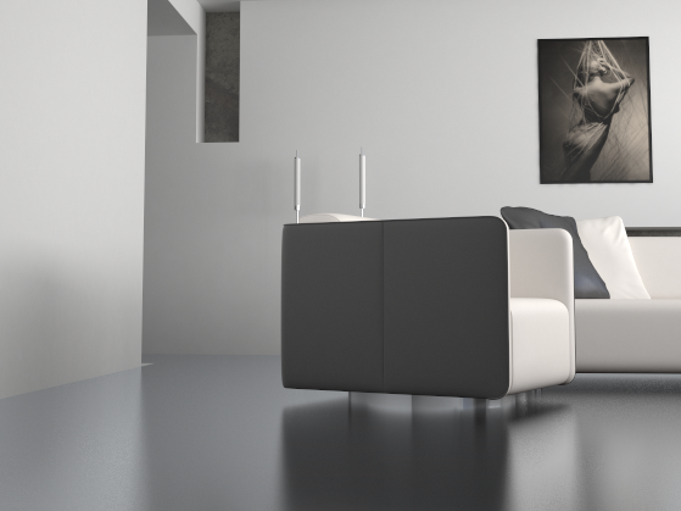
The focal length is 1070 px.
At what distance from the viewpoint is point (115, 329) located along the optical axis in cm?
555

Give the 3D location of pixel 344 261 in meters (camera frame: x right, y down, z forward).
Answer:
(0.01, 0.02, 3.90)

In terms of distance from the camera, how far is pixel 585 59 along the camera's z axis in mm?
7345

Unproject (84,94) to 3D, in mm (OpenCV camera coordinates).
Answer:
(-1213, -762, 5010)

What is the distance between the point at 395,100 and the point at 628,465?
5179 mm

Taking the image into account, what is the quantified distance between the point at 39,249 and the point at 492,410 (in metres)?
1.99

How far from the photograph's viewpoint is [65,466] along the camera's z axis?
7.91ft

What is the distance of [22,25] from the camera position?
166 inches

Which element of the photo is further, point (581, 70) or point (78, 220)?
point (581, 70)

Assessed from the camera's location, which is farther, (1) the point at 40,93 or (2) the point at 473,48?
(2) the point at 473,48

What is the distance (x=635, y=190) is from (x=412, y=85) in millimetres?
1664

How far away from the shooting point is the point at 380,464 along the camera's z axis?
8.16 feet

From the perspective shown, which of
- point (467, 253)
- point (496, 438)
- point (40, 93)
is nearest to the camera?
point (496, 438)

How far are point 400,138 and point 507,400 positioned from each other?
372cm

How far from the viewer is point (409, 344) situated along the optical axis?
376cm

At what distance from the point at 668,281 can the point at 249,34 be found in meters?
3.54

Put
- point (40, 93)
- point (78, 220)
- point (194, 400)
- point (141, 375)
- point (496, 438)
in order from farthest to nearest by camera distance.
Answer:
point (141, 375) > point (78, 220) > point (40, 93) > point (194, 400) > point (496, 438)

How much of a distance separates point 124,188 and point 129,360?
94 cm

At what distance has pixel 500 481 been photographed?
2267mm

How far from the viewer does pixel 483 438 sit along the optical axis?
297cm

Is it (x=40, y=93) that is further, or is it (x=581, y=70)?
(x=581, y=70)

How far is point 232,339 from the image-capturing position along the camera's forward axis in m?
7.45

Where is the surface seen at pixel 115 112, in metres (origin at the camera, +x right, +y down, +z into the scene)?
(-1.17, -0.74, 5.52)
